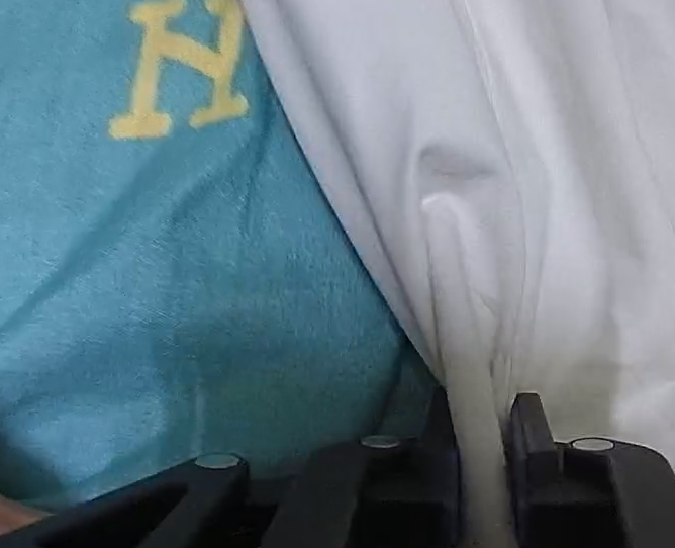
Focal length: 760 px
What depth does the camera see the teal bedsheet at pixel column 25, row 155 at?
=> 220 mm
The point at column 233, row 505 nearer to the lens than the point at column 70, row 151?
=> yes
I'd like the distance from the camera to the point at column 272, row 451.
=> 204 mm
Is the point at column 331, row 9 more remote from the camera than the point at column 36, row 145?
=> no
depth of the point at column 193, row 336
=> 209 mm
Need depth of the point at column 69, row 324 from the camera.
=> 206 mm
